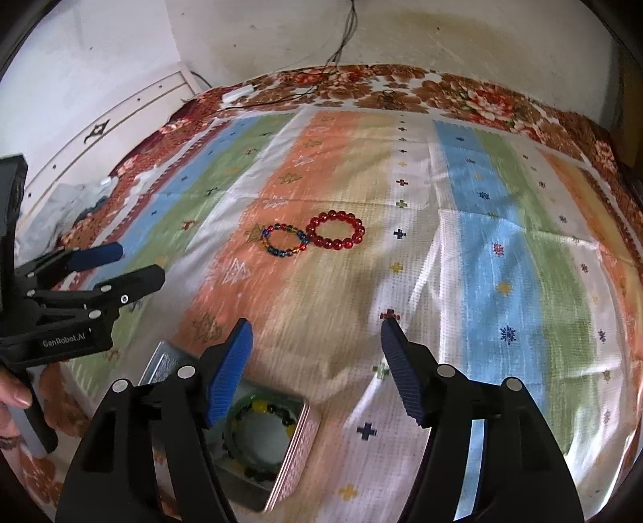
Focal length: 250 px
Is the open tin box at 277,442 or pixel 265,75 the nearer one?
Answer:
It looks like the open tin box at 277,442 is nearer.
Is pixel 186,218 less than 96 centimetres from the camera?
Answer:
Yes.
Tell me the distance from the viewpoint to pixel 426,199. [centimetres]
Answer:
Its depth is about 33.6 centimetres.
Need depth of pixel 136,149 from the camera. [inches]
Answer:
27.2 inches, roughly.
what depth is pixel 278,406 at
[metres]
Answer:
Looks like 0.190 metres.
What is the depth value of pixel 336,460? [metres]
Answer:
0.154 metres, roughly.
